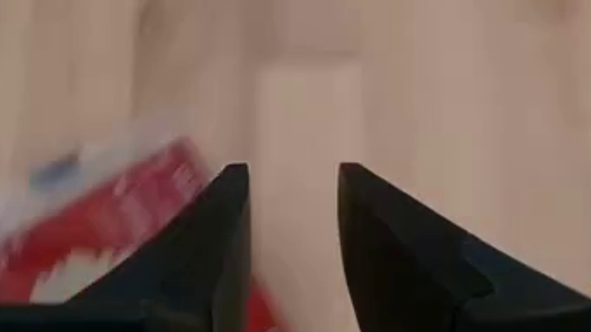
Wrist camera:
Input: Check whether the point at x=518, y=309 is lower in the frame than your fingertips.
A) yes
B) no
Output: A) yes
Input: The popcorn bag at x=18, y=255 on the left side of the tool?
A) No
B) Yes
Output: B) Yes
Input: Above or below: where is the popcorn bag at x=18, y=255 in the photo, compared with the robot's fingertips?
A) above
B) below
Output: B) below
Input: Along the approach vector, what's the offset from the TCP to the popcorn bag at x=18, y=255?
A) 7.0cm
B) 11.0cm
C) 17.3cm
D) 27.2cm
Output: A) 7.0cm
